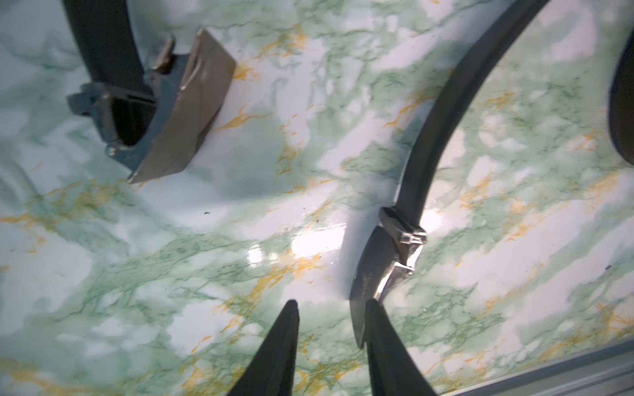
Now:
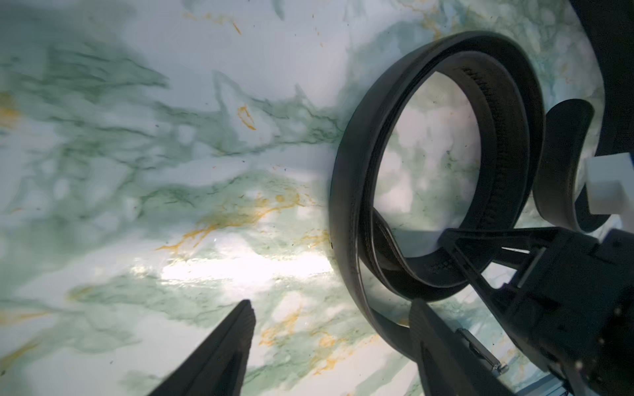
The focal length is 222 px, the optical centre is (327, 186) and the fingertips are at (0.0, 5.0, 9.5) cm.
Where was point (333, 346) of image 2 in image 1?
[523, 212]
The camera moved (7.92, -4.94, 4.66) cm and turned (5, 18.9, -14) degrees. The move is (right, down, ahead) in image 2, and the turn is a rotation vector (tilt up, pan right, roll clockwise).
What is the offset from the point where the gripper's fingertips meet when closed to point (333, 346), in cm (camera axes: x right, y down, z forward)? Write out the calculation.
Same point in image 1: (523, 212)
Lens distortion: small, but non-square pixels can throw off triangulation
Depth ≈ 17.5 cm
Right of the camera ≈ 0.4 cm
Down from the camera ≈ 11.9 cm
Offset = (right, down, depth) - fingertips = (0.4, 11.9, 17.5) - (0.0, 5.0, 9.5) = (0.4, 6.9, 8.0) cm
Between the fingers? no
